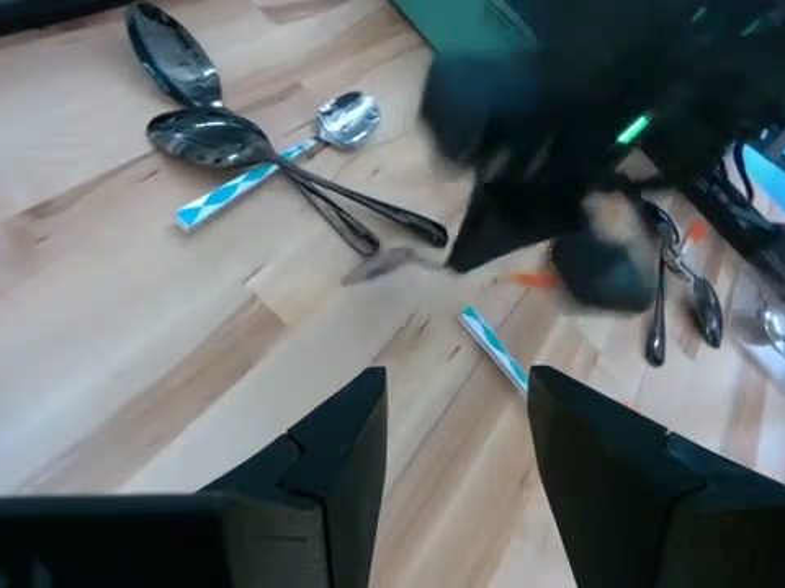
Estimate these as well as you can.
Which half of the photo could you skip when looking for the light blue handle at (197, 213), right or left?
Options: left | right

right

If I flick the dark-handled spoon at (203, 136) sideways toward whichever left-or-right border of the image is farthest, does it go left or right?
Options: right | left

right

